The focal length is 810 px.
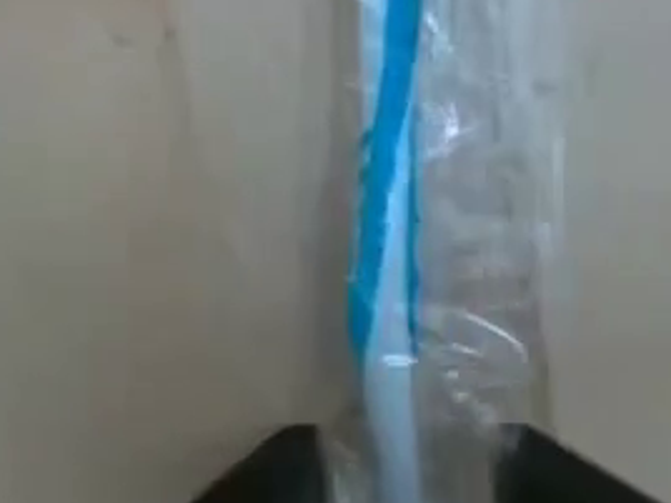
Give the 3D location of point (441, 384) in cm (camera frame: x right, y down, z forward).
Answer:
(1.2, 1.6, 9.5)

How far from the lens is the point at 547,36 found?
0.319ft

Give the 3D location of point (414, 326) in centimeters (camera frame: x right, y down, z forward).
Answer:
(0.9, 0.9, 9.4)

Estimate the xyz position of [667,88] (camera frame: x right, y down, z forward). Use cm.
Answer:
(4.1, -2.0, 10.3)

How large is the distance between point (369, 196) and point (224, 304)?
0.02 metres

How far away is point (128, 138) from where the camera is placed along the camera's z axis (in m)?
0.09

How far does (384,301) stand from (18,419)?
4.4 cm

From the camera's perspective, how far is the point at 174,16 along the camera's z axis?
0.294ft

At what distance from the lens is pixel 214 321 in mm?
91

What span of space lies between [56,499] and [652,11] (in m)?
0.09

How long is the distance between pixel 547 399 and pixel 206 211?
47 mm

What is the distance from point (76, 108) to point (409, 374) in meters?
0.05

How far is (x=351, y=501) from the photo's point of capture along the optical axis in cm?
9.3

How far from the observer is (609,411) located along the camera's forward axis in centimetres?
10.1

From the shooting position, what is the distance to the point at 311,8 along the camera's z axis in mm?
92

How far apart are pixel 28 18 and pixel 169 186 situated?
0.02m

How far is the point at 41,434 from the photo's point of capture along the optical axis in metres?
0.09

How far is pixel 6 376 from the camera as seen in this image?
91 mm
